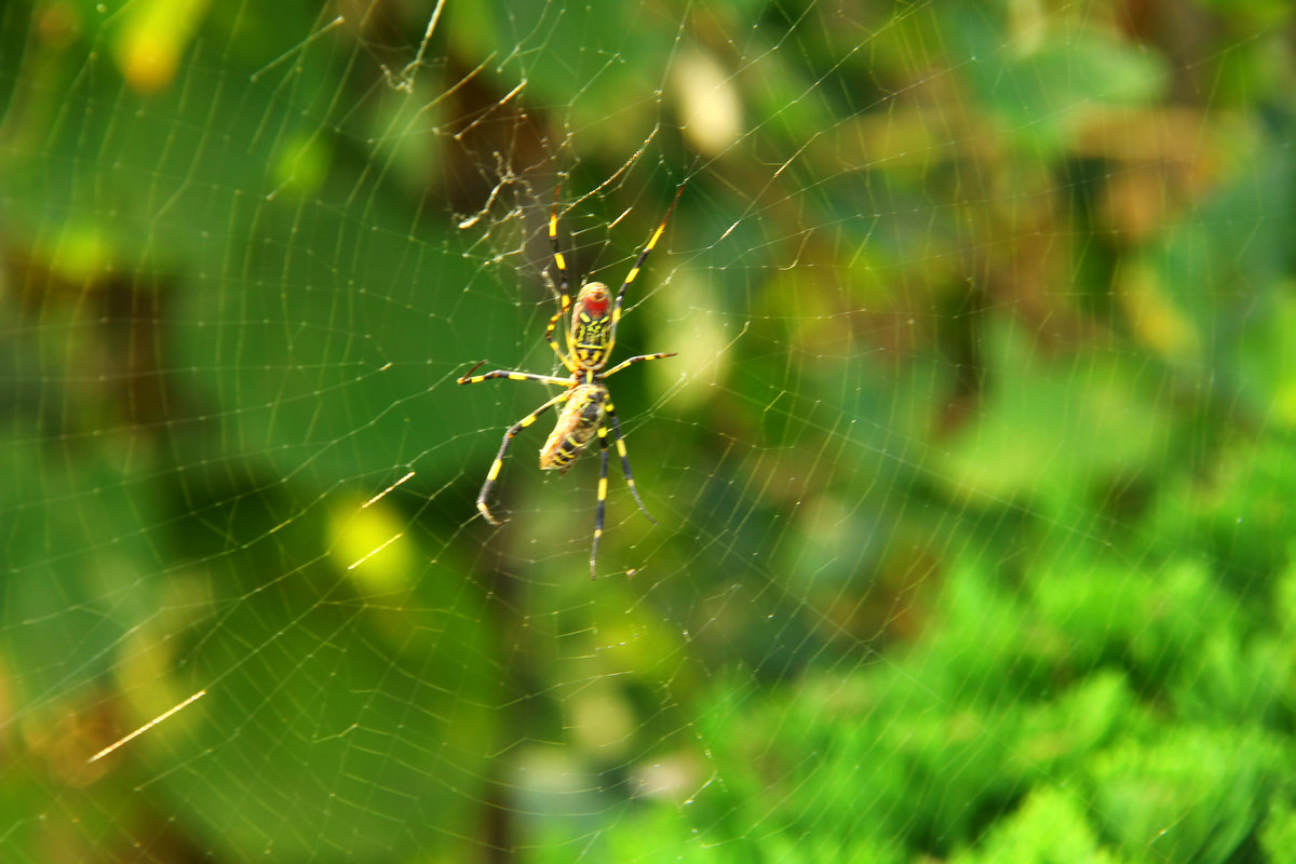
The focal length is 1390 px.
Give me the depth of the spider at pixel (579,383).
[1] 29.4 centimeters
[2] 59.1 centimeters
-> 1
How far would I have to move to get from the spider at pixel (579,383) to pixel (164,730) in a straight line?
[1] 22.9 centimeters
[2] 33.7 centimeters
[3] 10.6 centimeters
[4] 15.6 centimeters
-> 3
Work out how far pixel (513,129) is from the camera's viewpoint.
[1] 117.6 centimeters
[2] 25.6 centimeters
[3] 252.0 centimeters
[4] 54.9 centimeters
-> 2
